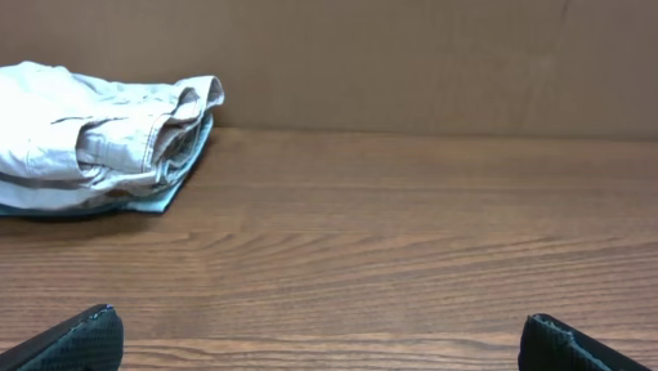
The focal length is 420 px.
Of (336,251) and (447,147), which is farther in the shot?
(447,147)

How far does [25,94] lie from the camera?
16.62 inches

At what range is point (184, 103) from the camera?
46.6 cm

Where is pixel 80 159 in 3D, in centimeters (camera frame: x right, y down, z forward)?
(-20.4, -2.2, 34.0)

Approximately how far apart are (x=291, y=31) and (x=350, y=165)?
0.191 metres

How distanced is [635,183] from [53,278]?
66.6 centimetres

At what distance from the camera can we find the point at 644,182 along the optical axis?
21.82 inches

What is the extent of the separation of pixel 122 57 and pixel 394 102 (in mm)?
379

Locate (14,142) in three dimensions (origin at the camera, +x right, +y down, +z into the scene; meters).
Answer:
(-0.248, -0.034, 0.324)

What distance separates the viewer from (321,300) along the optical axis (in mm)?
334

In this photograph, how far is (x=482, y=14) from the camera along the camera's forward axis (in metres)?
0.544

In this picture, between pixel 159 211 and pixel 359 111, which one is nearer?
pixel 159 211

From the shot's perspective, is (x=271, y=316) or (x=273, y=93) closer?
(x=271, y=316)

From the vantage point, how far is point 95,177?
347 mm

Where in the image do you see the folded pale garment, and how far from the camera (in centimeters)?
(53, 135), 32.5 centimeters

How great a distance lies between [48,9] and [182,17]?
0.540ft

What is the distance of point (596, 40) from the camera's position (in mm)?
577

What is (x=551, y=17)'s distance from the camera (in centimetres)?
55.4
